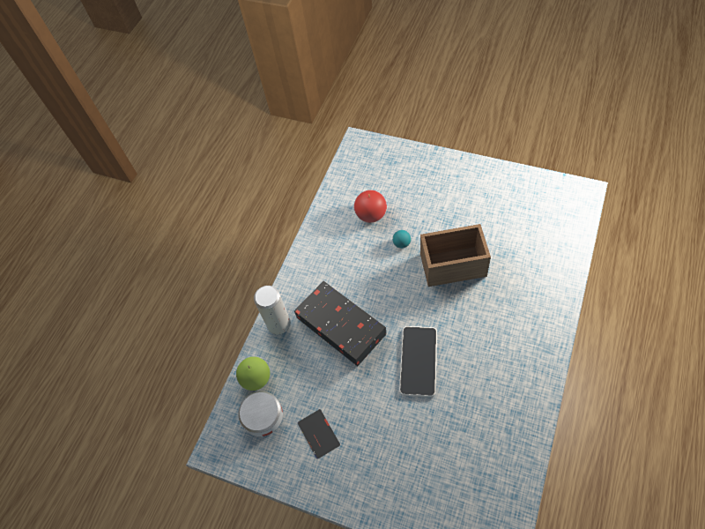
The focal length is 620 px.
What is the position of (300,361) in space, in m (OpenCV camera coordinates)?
(-0.111, 0.205, 1.317)

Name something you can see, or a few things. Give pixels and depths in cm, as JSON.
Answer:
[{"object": "can", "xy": [260, 413], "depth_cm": 123.0}, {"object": "phone", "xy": [419, 361], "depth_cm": 128.3}, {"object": "ball", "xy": [401, 239], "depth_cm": 140.2}]

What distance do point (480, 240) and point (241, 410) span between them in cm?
61.5

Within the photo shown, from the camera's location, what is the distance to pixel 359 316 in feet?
4.31

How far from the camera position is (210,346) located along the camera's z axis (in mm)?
2100

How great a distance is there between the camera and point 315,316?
1.32 metres

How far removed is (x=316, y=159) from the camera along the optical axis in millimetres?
2475

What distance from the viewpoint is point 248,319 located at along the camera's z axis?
7.015 feet

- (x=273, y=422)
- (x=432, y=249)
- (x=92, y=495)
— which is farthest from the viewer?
(x=92, y=495)

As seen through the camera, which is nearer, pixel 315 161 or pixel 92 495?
pixel 92 495

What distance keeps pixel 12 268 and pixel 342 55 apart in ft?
5.21

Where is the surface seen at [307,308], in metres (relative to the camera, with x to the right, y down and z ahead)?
(-0.098, 0.094, 1.337)

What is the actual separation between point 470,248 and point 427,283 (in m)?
0.14

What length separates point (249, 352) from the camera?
4.389 ft

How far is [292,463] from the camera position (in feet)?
3.97

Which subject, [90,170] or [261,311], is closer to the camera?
[261,311]

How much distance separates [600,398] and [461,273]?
2.777 feet

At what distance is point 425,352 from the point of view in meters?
1.29
